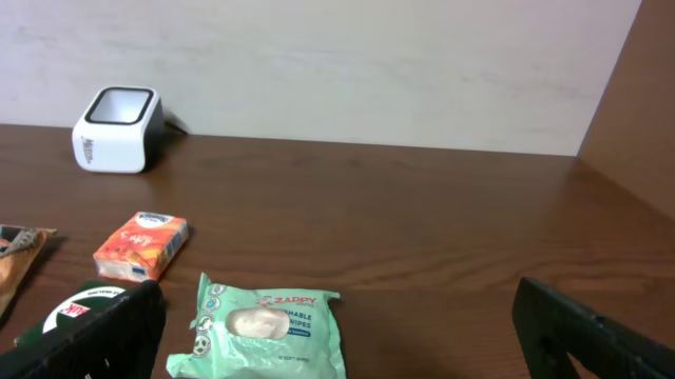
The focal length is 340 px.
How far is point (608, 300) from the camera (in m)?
0.332
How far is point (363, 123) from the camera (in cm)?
59.4
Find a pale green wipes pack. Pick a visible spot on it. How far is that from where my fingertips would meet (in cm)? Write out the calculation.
Where the fingertips would meet: at (333, 313), depth ~ 9.5 cm
Pale green wipes pack: at (285, 316), depth ~ 24.4 cm
Forward = object depth - fingertip depth = 24.4 - 9.5 = 14.9 cm
Right of the fingertips ~ -3.5 cm
Down from the fingertips ~ 5.7 cm
Total distance = sqrt(forward**2 + right**2 + down**2) = sqrt(14.9**2 + (-3.5)**2 + 5.7**2) = 16.3 cm
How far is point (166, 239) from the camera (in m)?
0.320
